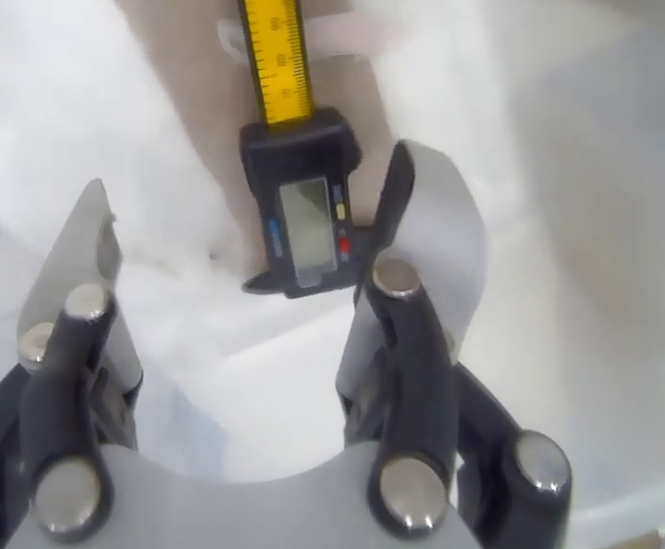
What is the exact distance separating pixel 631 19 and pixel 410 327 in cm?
11.9

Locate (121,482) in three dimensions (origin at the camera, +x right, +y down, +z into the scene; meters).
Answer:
(-0.029, 0.028, 0.062)

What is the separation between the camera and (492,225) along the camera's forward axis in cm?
19.2

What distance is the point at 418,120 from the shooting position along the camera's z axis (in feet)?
0.491

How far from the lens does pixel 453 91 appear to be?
14.5cm

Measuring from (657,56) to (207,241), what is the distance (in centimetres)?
15.2

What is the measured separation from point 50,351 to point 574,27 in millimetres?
164

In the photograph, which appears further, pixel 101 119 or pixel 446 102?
pixel 446 102

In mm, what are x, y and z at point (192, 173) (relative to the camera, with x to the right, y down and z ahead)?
(-47, -33, 144)

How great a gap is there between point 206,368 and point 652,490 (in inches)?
6.57

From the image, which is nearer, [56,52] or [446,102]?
[56,52]

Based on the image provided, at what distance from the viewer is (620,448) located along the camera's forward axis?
146 millimetres

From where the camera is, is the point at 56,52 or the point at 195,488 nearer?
the point at 195,488

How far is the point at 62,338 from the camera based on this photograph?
78mm

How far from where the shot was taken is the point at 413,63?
135 millimetres

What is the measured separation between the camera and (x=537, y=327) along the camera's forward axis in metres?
0.184

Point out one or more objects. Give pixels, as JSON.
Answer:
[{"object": "digital caliper", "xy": [301, 220]}]

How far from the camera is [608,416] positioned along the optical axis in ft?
0.496
